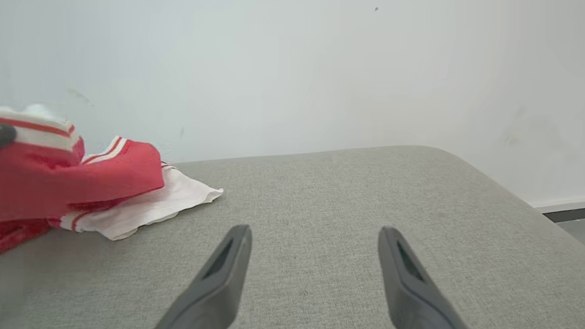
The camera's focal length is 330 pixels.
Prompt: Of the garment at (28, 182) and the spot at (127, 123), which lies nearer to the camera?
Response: That would be the garment at (28, 182).

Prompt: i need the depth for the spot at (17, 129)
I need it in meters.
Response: The camera is 0.188 meters from the spot at (17, 129).

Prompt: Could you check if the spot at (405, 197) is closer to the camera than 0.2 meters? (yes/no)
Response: no

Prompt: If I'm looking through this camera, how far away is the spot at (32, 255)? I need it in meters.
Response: Roughly 0.278 meters from the viewpoint.

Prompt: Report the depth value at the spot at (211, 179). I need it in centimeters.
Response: I'd estimate 40.9 centimeters.

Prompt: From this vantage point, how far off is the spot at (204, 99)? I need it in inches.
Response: I'd estimate 24.9 inches.

